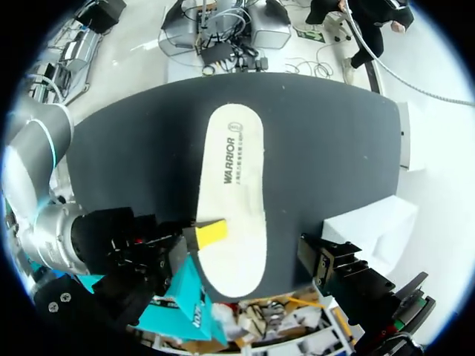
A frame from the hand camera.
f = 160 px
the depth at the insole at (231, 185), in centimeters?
16.9 centimeters
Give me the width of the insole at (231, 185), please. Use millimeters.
71 millimeters
